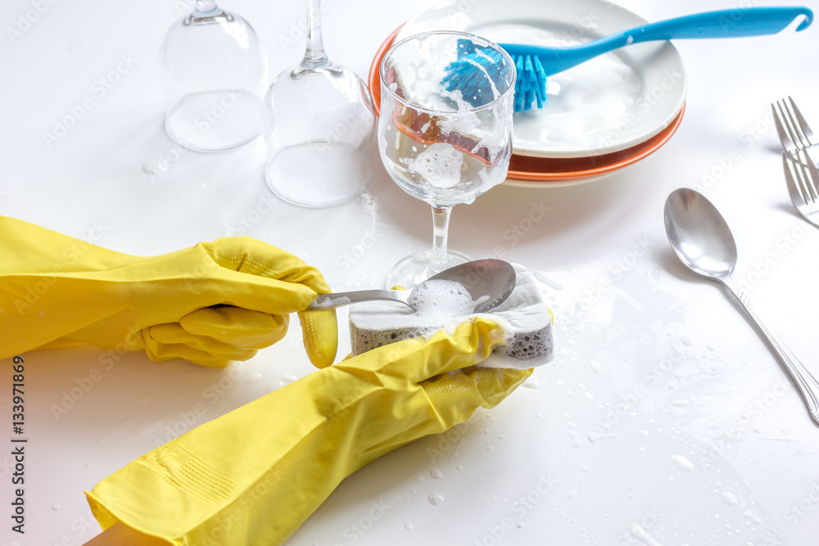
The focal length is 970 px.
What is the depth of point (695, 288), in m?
0.585
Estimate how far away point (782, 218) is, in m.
0.626
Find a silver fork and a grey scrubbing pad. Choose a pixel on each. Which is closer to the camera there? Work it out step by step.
Silver fork: at (791, 126), depth ≈ 67.0 cm
Grey scrubbing pad: at (507, 314), depth ≈ 50.1 cm
Comparison: 50.1 < 67.0
Closer to the camera: grey scrubbing pad
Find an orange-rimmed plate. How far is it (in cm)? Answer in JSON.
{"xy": [549, 164], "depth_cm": 61.7}
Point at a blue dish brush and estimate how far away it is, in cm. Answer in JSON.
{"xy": [584, 52], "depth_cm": 67.0}
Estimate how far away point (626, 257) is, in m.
0.605
